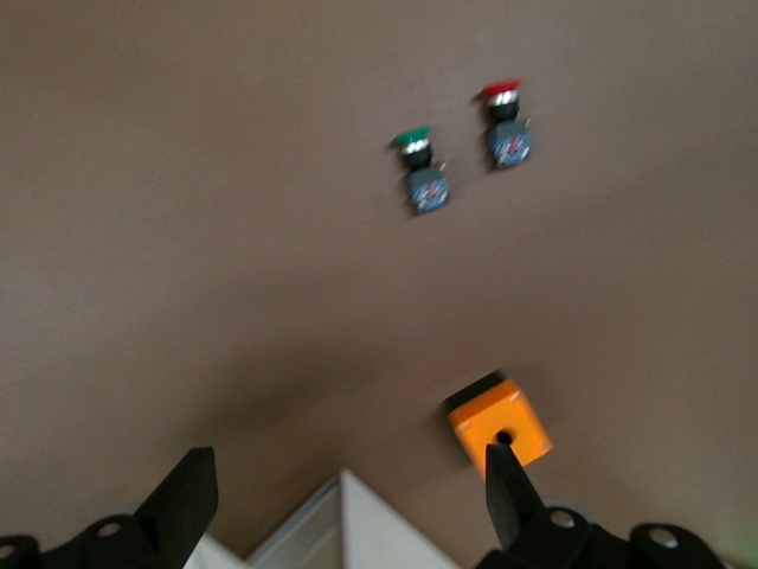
the orange block horizontal offset from tool tip ... 12.4 cm to the right.
jaw tips to the orange block forward along the approach axis ... 28.8 cm.
